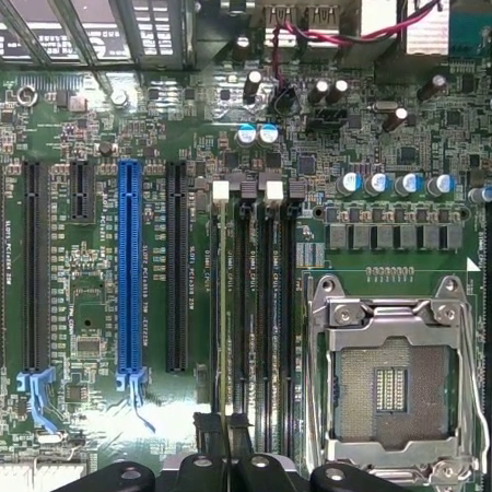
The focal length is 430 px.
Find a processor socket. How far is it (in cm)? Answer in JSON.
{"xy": [397, 414], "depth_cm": 19.2}
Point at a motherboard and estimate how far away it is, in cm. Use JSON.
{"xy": [123, 259], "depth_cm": 18.6}
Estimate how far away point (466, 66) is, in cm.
19.4
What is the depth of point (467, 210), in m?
0.19
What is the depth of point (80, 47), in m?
0.17
